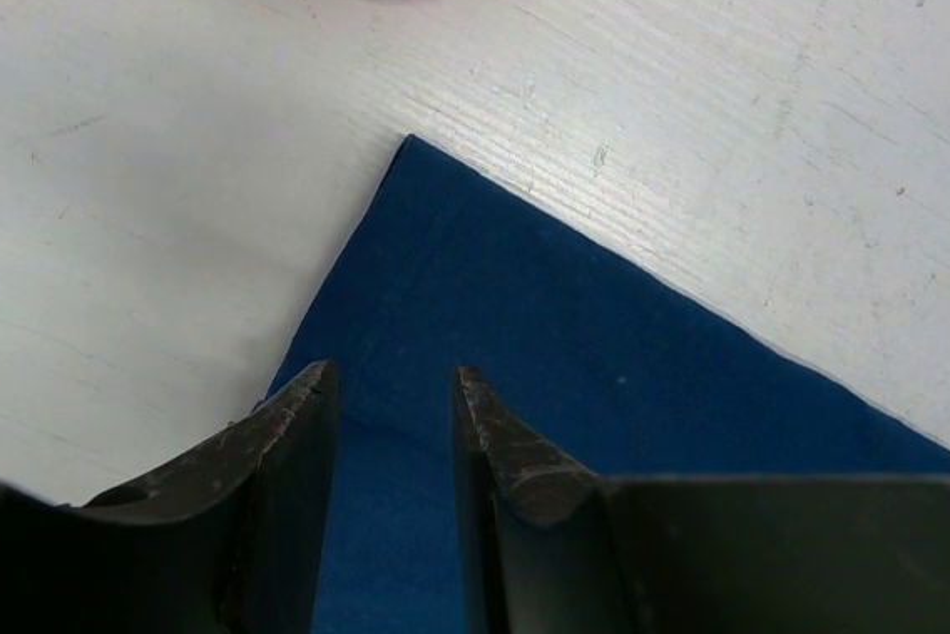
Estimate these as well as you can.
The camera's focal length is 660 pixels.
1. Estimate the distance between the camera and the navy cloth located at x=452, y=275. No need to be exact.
Around 219 mm.
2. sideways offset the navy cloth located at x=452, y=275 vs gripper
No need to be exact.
Around 17 mm to the right.
